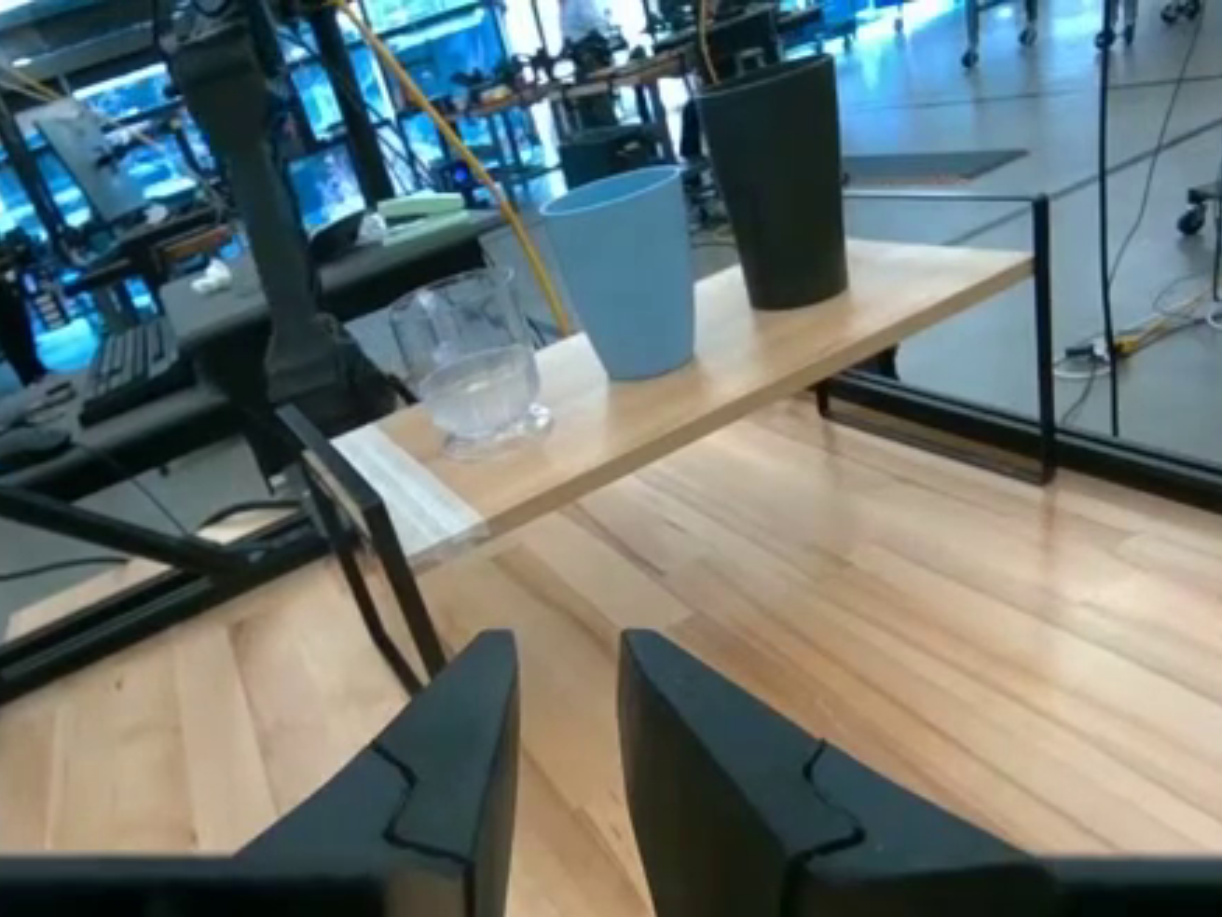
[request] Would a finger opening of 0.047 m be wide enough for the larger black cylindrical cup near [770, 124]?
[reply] no
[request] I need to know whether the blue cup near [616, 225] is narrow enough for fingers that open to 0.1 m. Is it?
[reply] yes
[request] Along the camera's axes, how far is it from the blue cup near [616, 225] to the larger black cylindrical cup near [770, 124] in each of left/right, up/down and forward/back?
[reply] right 0.089 m / up 0.064 m / forward 0.025 m
